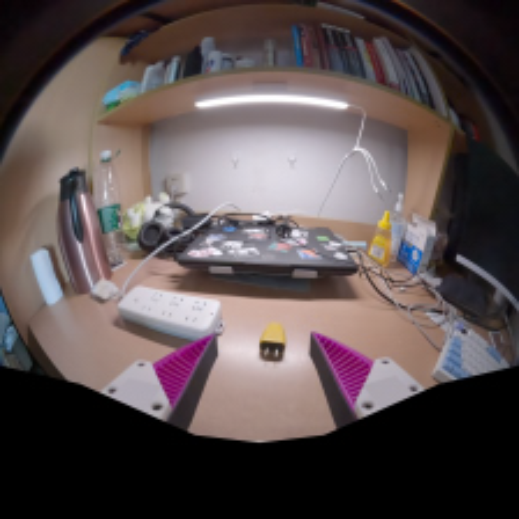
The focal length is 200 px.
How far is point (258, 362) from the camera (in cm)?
23.8
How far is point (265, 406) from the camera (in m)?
0.18
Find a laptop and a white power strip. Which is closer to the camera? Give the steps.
Laptop: at (244, 246), depth ≈ 42.7 cm
White power strip: at (181, 316), depth ≈ 27.1 cm
Depths: 27.1 < 42.7
Closer to the camera: white power strip
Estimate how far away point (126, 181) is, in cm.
55.7
